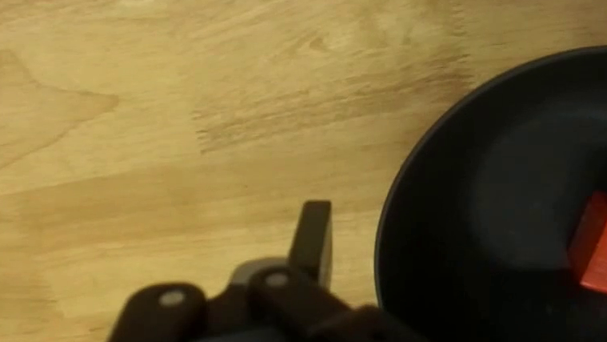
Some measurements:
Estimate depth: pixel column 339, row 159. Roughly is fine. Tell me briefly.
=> The camera is separated from pixel column 339, row 159 by 28 cm.
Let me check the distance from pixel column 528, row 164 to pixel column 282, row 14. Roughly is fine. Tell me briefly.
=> Pixel column 282, row 14 lies at a distance from pixel column 528, row 164 of about 13 cm.
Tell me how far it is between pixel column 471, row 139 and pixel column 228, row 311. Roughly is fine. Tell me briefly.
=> Measured point to point, pixel column 471, row 139 and pixel column 228, row 311 are 17 cm apart.
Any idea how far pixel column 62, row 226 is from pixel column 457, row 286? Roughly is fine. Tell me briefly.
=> Between pixel column 62, row 226 and pixel column 457, row 286, the distance is 21 cm.
